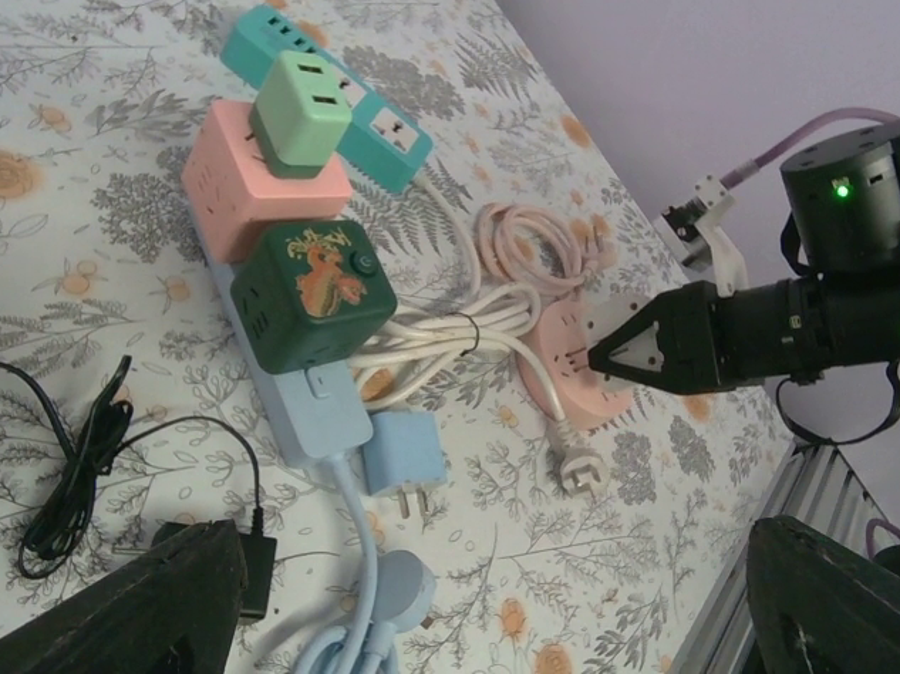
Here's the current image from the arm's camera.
- Splitting the picture with one vertical line so the socket and the blue adapter land on different sides, which side gets the socket: left or right?
= right
- If the wrist camera were rolled a half turn about its viewing axis before the shot, which side of the socket would the blue adapter appear on, left or right?
= right
- Scanning the image from right to left, would you reach the white three-pin plug before or after the gripper?
= before
- Counting everything to the gripper's right as seen by the camera, is the white three-pin plug one of the things counted?
= yes
